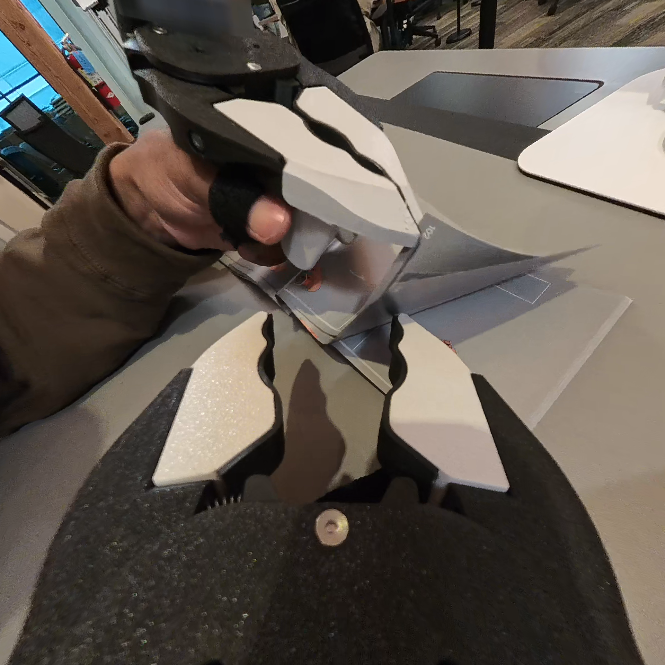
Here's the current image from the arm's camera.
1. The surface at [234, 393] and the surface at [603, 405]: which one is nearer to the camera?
The surface at [234, 393].
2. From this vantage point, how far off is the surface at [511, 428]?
7 cm.
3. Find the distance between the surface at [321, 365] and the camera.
20 cm.
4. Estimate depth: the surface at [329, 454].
16 cm.
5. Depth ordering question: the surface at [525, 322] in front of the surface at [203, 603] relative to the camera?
No.
